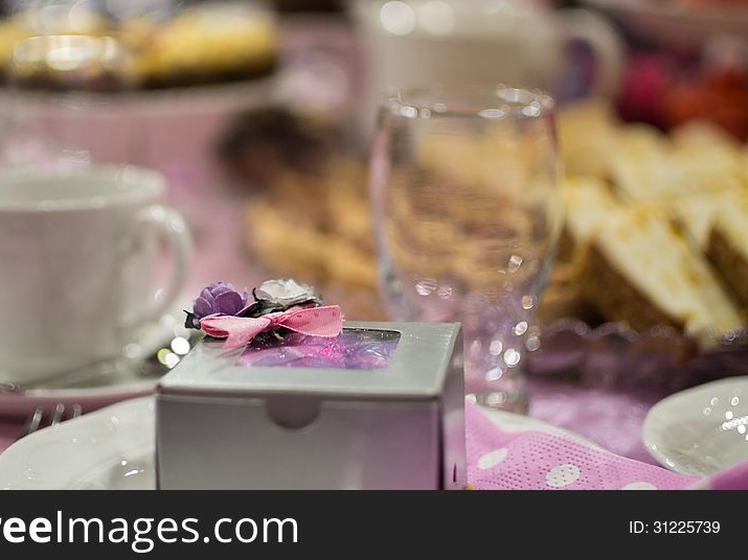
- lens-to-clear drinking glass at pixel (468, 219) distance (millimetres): 789
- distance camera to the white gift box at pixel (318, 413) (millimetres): 620
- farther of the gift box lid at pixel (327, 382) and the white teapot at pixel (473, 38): white teapot
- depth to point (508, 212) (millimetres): 788
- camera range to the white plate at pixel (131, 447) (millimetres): 690
